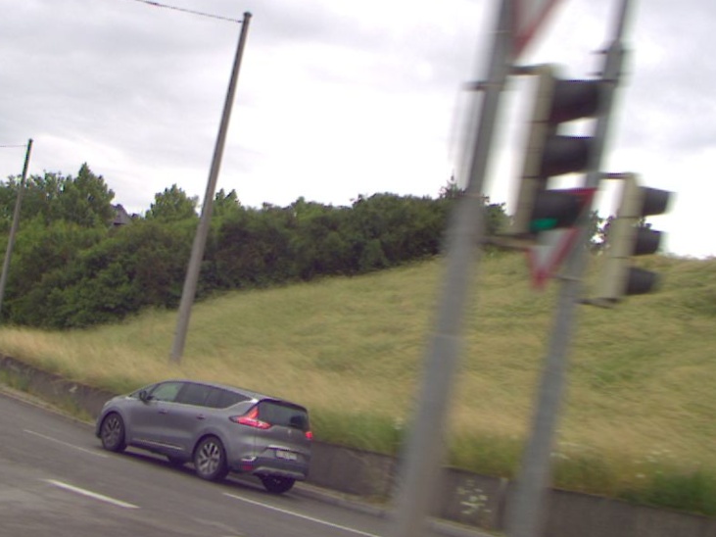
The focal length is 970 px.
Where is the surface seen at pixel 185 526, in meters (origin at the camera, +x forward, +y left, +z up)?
(9.14, 1.68, -2.42)

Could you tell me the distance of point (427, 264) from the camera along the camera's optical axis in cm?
4090

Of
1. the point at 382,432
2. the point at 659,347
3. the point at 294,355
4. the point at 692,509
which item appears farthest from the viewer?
the point at 294,355

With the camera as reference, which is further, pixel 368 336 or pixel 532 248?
pixel 368 336

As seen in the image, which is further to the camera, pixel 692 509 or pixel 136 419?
pixel 136 419

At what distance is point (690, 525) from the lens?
14.4 metres

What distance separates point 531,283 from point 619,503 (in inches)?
364

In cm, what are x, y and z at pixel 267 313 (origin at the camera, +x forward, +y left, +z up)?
(3464, 326, -152)

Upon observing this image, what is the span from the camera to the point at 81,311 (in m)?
45.8

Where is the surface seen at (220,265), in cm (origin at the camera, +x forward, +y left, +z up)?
(4514, 650, 18)

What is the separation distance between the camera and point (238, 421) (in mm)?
15786

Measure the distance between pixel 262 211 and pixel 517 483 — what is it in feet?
108

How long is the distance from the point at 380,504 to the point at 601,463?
381cm

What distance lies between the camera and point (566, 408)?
2034 centimetres

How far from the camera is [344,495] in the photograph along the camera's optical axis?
58.1ft

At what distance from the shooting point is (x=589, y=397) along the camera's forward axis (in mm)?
20557

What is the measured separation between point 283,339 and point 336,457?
41.9 ft

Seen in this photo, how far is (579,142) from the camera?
191 inches

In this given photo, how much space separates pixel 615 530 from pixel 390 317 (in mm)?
16314

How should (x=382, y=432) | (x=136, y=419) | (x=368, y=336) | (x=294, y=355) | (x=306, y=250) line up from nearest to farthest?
(x=136, y=419)
(x=382, y=432)
(x=294, y=355)
(x=368, y=336)
(x=306, y=250)

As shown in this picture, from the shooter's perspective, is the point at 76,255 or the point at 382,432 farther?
the point at 76,255

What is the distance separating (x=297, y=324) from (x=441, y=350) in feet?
89.4

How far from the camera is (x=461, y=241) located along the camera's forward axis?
503 cm
